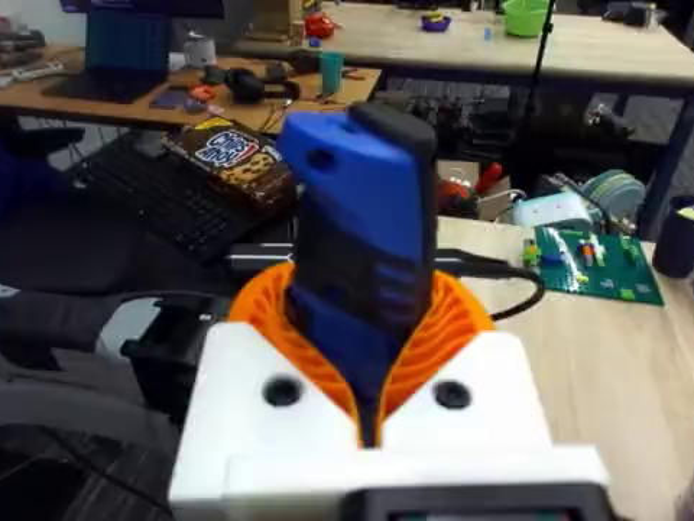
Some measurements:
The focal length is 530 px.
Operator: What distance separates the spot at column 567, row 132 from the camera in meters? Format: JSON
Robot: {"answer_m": 2.29}
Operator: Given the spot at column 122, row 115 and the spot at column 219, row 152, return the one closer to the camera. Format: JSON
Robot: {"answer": "spot at column 219, row 152"}
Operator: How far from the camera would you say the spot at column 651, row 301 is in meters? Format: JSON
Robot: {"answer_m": 0.72}
